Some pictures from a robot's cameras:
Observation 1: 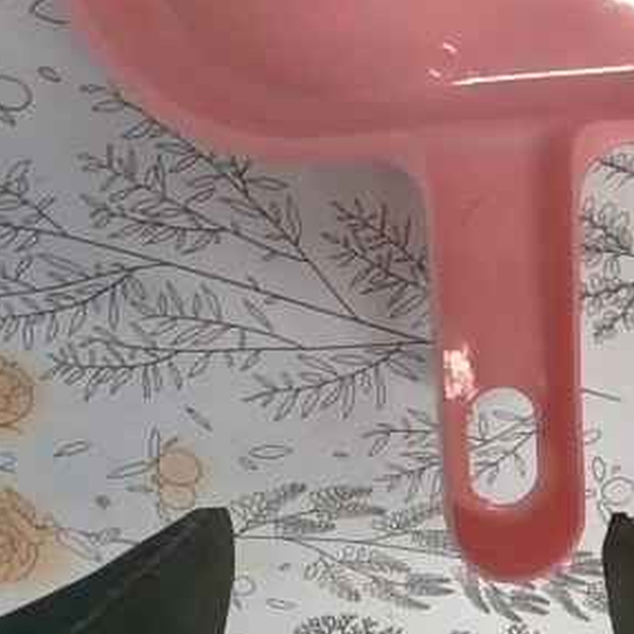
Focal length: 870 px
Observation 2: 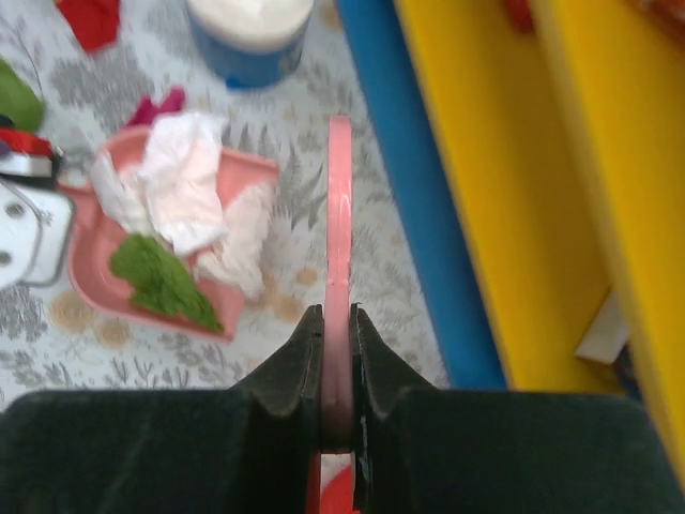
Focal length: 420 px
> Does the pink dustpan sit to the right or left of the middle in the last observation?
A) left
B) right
A)
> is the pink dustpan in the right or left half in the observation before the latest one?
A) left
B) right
B)
